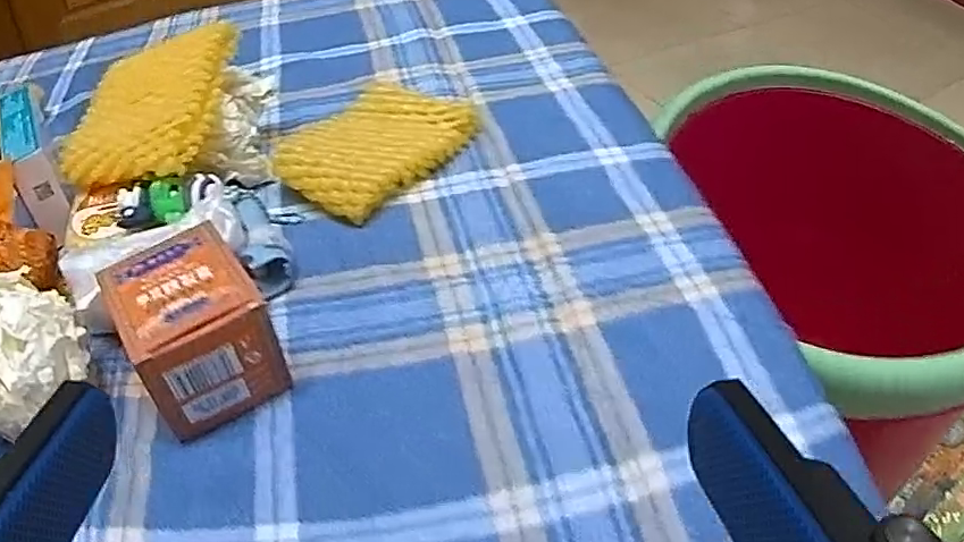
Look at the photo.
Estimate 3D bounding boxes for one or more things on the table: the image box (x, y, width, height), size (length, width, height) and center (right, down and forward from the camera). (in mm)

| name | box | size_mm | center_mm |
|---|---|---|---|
| orange cardboard box | [98, 223, 193, 218] | [46, 44, 44] | [-90, 24, 210] |

